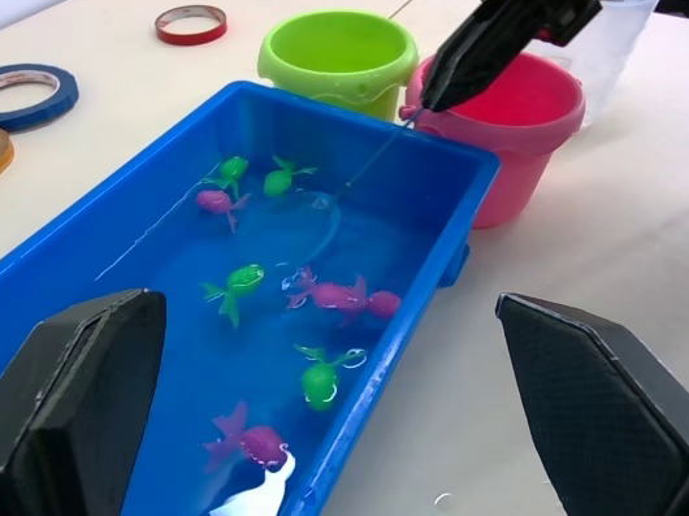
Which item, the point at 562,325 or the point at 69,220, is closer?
the point at 562,325

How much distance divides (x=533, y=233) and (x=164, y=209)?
9.33 inches

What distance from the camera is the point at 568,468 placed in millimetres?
75

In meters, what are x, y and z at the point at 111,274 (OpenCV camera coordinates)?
(-0.132, 0.010, 0.281)

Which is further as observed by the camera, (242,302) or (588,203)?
(588,203)

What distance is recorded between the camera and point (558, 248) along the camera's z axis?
13.17 inches

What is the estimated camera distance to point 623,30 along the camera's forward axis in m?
0.393

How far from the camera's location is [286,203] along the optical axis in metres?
0.341

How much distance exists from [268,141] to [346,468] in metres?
0.214

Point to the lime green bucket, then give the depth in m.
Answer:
(341,48), 0.376 m

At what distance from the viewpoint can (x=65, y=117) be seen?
437 millimetres

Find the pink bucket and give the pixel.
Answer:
[519, 108]

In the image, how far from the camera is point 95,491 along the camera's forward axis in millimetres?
61

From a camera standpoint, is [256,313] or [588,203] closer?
[256,313]

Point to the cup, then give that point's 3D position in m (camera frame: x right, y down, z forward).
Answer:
[620,30], at (0.206, -0.169, 0.393)

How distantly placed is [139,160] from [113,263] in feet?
0.196

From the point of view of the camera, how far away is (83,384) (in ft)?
0.195

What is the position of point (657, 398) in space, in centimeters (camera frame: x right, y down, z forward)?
(3.8, 1.7, 6.2)

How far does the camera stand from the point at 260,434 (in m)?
0.224
